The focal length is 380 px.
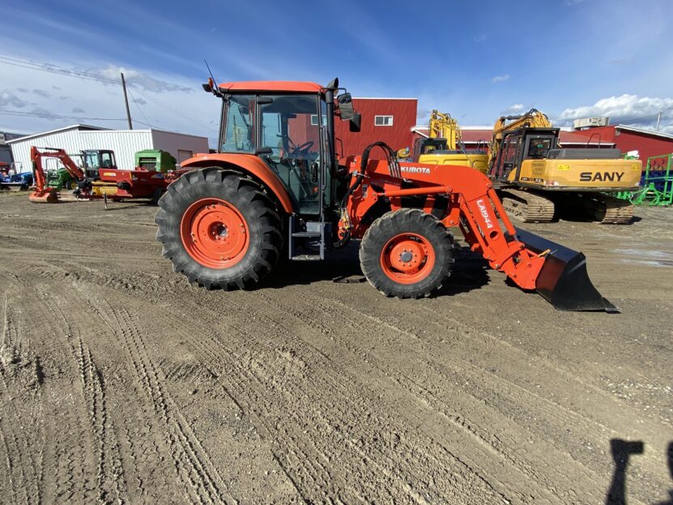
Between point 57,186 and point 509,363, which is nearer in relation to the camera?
point 509,363

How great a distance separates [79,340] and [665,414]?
4580 mm

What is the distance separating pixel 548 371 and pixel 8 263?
24.6ft

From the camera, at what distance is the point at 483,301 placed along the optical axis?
449 cm

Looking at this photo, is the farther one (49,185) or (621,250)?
(49,185)

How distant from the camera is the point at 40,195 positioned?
596 inches

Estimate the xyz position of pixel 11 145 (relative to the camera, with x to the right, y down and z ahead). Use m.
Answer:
(-31.15, -10.25, 36.83)

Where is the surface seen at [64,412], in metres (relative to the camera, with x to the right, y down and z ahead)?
(-1.76, 1.03, 2.45)

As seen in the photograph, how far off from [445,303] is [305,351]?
75.1 inches

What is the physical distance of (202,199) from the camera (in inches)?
186

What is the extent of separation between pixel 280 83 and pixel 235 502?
4.44 metres

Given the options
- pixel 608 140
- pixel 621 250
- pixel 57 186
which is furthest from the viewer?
pixel 608 140

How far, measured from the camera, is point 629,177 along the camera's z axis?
31.5ft

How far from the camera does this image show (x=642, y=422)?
240 cm

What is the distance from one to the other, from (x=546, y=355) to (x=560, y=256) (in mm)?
1421

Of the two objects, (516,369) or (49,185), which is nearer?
(516,369)

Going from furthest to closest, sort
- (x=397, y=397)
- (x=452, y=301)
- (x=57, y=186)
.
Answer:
(x=57, y=186) > (x=452, y=301) > (x=397, y=397)

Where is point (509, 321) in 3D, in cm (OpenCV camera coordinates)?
(178, 71, 393)

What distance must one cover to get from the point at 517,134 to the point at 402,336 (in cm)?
1062

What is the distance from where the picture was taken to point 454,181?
15.4 ft

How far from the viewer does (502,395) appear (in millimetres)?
2695

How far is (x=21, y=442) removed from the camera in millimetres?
2182

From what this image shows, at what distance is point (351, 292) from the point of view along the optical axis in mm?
4761
